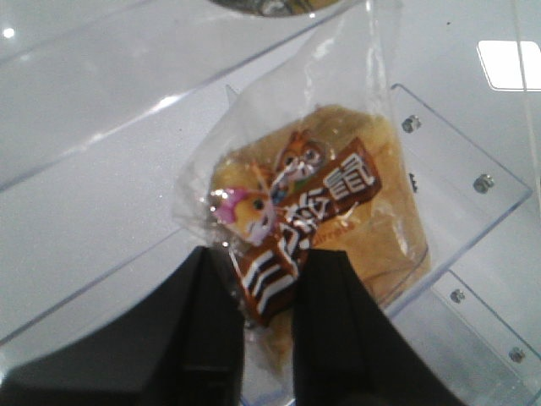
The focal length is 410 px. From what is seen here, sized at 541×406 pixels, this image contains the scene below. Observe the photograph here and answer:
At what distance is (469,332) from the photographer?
27.1 centimetres

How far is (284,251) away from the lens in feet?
0.34

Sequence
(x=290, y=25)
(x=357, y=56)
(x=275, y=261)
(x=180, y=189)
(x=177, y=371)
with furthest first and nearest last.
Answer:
(x=290, y=25)
(x=357, y=56)
(x=180, y=189)
(x=275, y=261)
(x=177, y=371)

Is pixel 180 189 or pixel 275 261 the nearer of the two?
pixel 275 261

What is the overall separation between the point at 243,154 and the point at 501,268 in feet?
0.83

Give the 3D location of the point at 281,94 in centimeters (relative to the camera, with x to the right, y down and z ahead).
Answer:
(0.7, -6.8, 31.2)

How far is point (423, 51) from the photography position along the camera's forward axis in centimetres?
40.5

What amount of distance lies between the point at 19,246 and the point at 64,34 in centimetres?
21.8

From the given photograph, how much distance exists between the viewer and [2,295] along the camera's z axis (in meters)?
0.27

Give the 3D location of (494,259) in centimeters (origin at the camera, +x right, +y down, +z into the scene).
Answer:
(15.9, 5.4, 29.8)

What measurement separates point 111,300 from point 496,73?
383mm

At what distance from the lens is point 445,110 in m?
0.37

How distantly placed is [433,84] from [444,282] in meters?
0.19

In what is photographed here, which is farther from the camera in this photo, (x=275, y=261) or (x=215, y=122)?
(x=215, y=122)

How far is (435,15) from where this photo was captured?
1.419ft

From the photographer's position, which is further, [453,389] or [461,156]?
[461,156]

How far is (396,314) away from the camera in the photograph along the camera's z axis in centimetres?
27.6

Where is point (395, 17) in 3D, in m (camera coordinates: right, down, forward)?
(0.127, -0.171, 0.428)

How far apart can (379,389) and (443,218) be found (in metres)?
0.27

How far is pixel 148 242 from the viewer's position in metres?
0.29

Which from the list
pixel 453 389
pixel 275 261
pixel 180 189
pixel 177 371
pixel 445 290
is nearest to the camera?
pixel 177 371

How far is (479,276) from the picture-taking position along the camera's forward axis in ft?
0.95

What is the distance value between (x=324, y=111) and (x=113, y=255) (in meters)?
0.21
